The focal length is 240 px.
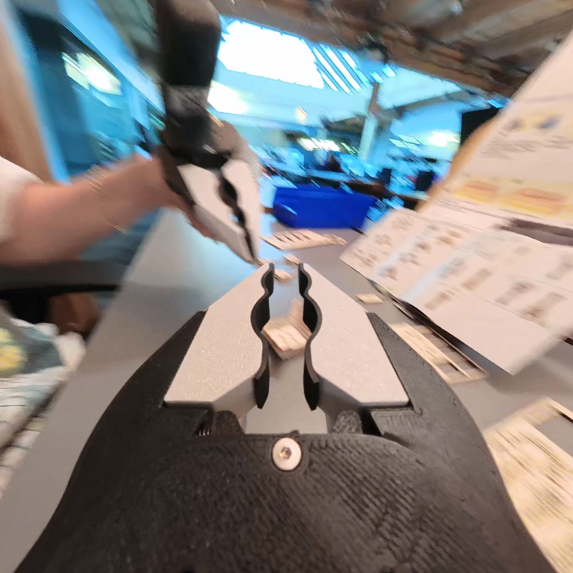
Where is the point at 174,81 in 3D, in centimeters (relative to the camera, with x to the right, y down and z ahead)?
(-9.1, -16.6, 19.5)

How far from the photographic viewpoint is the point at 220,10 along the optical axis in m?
4.013

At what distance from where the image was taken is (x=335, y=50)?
4603mm

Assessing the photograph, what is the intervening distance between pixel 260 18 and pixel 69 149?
3.950 meters

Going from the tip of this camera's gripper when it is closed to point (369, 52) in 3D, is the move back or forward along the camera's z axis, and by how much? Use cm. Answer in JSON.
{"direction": "forward", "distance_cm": 419.6}

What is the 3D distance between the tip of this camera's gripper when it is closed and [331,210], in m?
0.628

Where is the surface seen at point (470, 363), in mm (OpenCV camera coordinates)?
(208, 87, 271)

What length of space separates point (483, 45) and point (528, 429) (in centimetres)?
750.2

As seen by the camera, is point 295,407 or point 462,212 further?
point 462,212

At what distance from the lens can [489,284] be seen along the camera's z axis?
0.301 metres

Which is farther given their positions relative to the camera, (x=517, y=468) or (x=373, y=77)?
(x=373, y=77)

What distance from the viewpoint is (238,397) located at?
2.65 inches

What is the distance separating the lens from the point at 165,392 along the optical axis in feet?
0.214

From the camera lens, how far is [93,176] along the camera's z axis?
0.286 metres

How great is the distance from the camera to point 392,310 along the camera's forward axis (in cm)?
35.7

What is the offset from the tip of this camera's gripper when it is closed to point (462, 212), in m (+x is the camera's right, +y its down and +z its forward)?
(0.309, -0.116, 0.270)

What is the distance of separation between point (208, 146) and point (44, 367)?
263mm

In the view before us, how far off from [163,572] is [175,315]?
0.276 m

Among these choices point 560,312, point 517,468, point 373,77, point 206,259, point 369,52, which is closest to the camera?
point 517,468

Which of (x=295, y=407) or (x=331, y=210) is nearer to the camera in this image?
(x=295, y=407)

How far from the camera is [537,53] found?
449.9 cm

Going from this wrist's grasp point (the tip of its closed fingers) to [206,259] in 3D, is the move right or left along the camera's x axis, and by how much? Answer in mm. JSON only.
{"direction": "left", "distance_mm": 150}

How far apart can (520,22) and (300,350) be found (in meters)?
7.156

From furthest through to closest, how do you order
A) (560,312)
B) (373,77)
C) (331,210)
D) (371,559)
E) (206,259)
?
(373,77) > (331,210) > (206,259) > (560,312) > (371,559)

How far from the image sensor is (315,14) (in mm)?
4049

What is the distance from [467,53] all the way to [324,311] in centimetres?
758.3

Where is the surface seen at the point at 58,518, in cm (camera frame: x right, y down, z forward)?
(-4.2, 4.3, 4.4)
